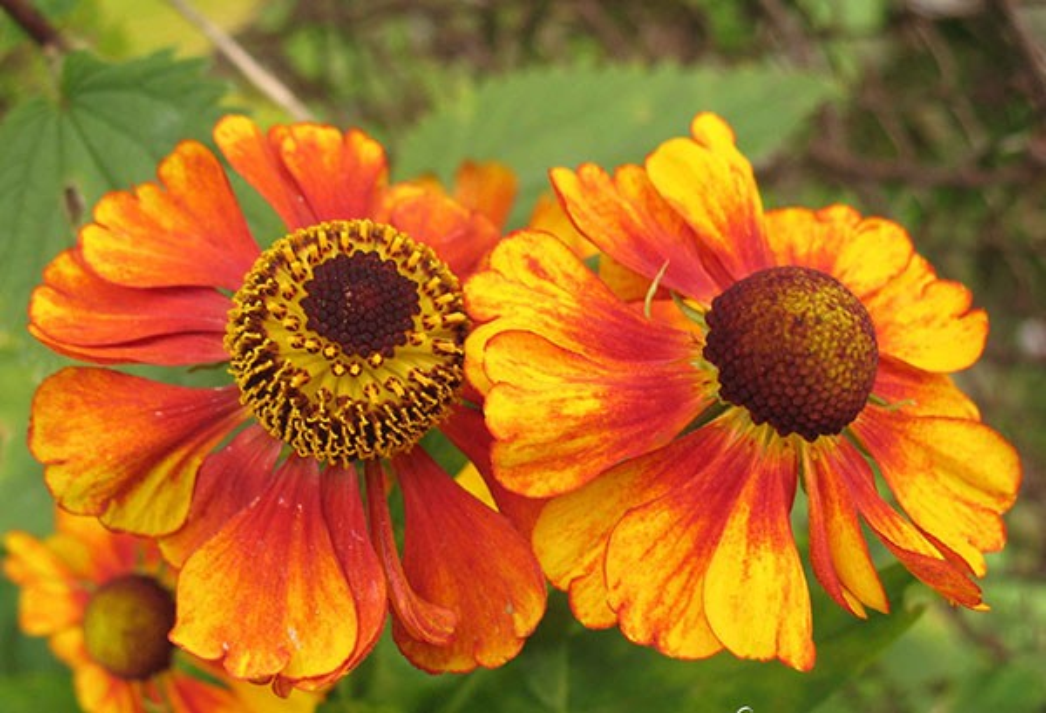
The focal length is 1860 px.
**For this image, determine the depth of the daisy-like bloom seen at (x=286, y=405). Use millimeters.**
151 mm

**I'd like to know the distance between the daisy-like bloom seen at (x=286, y=405) and the flower center disc seen at (x=347, y=340). Use millimeters.**
7 mm

**Depth of the orange petal seen at (x=715, y=556) from the viewer? Use millimeters.**
145 mm

**Are the camera and the flower center disc seen at (x=347, y=340) separated by more than 80 mm? True or false?**
true

**Work out how far the spot at pixel (x=788, y=279) is from the orange petal seen at (x=715, y=556). Use millimeters.**
24 mm

**How far is the spot at pixel (x=659, y=513) from where the picture was taken? Use millimeters.**
146 mm

**how far apart the spot at pixel (x=659, y=513) and the spot at pixel (x=250, y=145)
Use millimeters.**
51 mm

